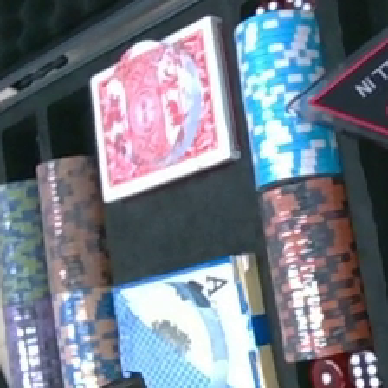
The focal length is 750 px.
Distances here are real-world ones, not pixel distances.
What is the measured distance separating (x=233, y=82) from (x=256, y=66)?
0.037 metres

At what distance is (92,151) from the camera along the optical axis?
438 millimetres

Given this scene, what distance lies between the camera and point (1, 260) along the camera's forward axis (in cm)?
45.2

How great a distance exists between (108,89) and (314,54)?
5.13 inches

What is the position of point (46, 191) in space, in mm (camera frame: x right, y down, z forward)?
(-73, -1, 414)

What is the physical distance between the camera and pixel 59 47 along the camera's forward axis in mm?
427

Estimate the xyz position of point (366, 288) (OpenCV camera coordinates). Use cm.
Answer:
(6.5, 3.6, 27.9)

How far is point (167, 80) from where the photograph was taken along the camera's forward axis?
350 mm

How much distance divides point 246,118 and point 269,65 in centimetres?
2.5

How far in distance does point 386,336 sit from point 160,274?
13.1cm

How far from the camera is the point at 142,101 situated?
0.362 m

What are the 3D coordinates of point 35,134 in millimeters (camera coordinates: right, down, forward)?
(-89, -35, 477)

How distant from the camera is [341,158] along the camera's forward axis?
0.287m

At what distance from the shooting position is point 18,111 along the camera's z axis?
471 mm

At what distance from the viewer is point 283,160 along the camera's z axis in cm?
28.9

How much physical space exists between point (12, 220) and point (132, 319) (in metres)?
0.116

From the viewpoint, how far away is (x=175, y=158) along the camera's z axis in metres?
0.350

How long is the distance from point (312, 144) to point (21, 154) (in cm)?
24.4
